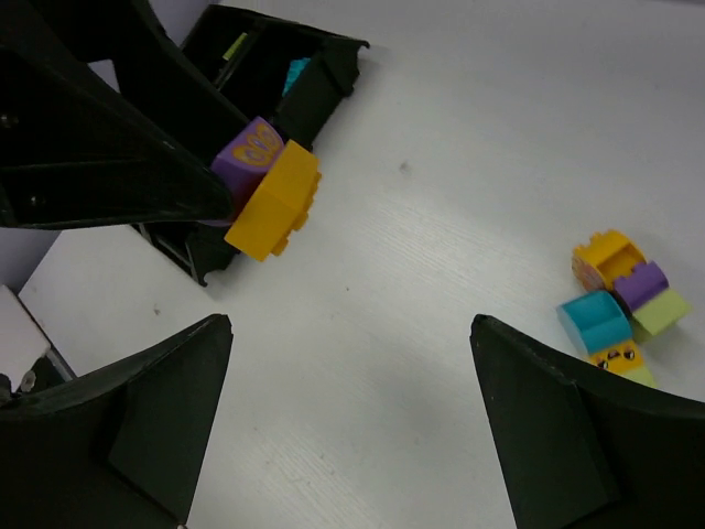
The distance between the lens and point 394,341 is 415 mm.
Point 129,289 is at a depth of 586 mm.
Point 583,272 is at a depth of 339 mm.
The camera is separated from point 280,304 by 480 mm.
The depth of point 463,205 is 432 mm.
The depth of point 297,267 is 487 mm.
The estimated depth of point 405,144 from the camera is 483 mm.
